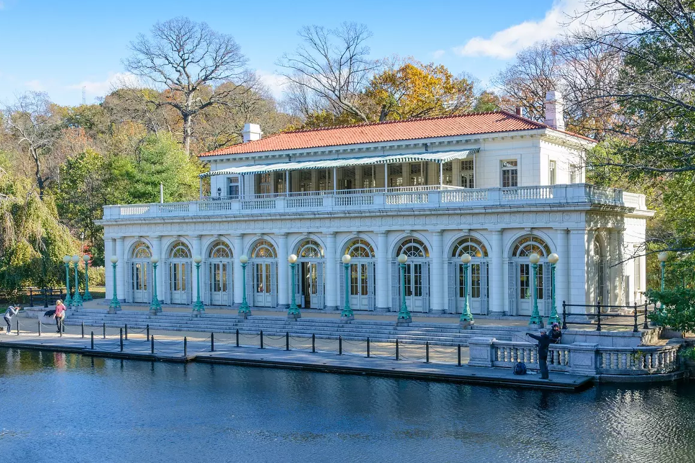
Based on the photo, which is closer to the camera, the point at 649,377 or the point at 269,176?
the point at 649,377

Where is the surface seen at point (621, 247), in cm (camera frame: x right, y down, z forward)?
(1199, 70, 3710)

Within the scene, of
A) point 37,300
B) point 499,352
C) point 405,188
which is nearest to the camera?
point 499,352

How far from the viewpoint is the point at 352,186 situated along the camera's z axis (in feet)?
139

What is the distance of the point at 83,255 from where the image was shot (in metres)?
45.7

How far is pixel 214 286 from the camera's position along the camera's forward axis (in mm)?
42854

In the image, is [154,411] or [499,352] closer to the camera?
[154,411]

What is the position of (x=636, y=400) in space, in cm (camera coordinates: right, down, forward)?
(741, 434, 2166)

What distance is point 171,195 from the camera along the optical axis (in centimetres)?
5763

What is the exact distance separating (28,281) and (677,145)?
121ft

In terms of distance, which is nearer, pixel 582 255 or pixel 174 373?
pixel 174 373

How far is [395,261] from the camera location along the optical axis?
123ft

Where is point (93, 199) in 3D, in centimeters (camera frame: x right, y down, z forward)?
(-1772, -220, 6068)

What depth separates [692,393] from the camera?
22.7 metres

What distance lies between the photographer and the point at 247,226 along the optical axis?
135 feet

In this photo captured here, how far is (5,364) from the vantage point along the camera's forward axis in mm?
30098

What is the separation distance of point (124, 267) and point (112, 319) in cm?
526

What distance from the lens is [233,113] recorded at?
72686 mm

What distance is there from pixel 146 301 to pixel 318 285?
1026 cm

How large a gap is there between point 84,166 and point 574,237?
3919 cm

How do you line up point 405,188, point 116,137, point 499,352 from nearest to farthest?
point 499,352 → point 405,188 → point 116,137

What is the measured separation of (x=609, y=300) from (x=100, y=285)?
38911 millimetres

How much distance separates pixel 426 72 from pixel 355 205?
24.5 meters
